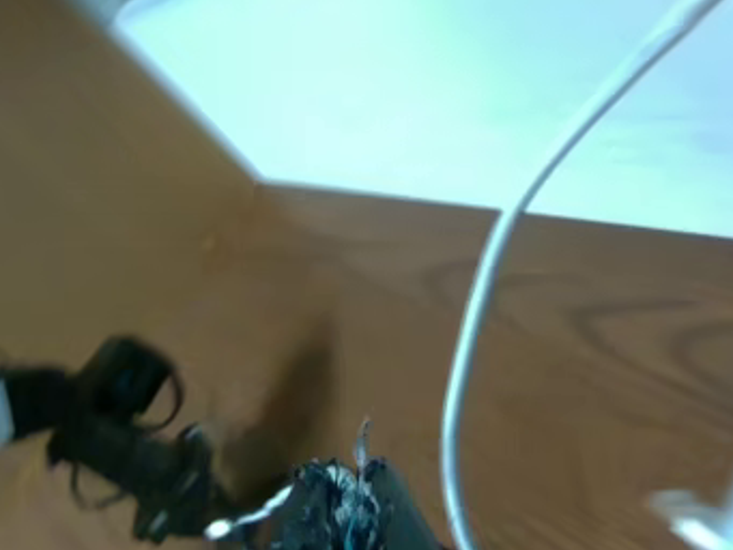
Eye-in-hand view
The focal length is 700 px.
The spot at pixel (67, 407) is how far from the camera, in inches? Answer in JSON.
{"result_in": 23.0}
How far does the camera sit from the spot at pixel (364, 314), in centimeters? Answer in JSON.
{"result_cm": 81.7}
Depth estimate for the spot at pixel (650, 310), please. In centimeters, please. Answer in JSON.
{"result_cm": 59.5}
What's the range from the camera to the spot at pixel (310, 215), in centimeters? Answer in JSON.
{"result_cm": 104.3}
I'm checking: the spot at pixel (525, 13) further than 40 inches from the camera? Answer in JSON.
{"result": false}
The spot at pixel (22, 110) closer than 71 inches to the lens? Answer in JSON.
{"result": true}
